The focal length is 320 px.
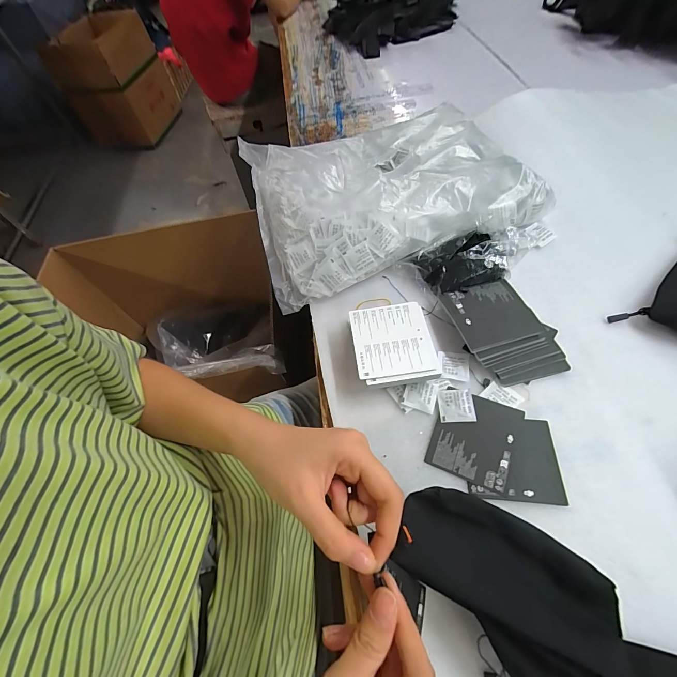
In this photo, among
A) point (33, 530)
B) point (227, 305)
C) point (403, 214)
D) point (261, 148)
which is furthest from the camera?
point (227, 305)

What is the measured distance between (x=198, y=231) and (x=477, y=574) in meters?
1.015

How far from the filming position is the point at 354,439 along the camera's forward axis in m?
0.213

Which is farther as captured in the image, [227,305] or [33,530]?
[227,305]

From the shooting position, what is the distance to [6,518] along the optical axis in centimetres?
16.1

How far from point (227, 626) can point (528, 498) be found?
307 millimetres

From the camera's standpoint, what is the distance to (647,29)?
87.6 cm

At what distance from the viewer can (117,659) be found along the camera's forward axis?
7.70 inches

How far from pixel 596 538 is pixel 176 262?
3.731 feet

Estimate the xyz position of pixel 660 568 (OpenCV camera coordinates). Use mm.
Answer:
(305, 218, 306)

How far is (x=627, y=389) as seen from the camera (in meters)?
0.397

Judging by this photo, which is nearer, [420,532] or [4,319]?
[4,319]

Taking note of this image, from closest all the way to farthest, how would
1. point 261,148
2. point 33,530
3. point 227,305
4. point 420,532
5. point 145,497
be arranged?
point 33,530 → point 145,497 → point 420,532 → point 261,148 → point 227,305

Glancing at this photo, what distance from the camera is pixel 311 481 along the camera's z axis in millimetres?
203

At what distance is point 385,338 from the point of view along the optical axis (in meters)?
0.409

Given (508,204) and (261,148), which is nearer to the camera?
(508,204)

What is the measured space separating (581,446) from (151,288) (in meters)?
1.180

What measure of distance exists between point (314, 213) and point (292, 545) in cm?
44.1

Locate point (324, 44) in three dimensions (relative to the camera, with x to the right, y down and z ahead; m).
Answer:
(-0.050, -1.066, 1.168)

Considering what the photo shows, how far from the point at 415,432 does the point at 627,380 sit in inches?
10.86

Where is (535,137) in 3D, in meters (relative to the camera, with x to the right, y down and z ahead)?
(0.387, -0.394, 0.633)

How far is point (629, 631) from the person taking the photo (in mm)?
280

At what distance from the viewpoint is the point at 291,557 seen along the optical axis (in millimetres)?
345
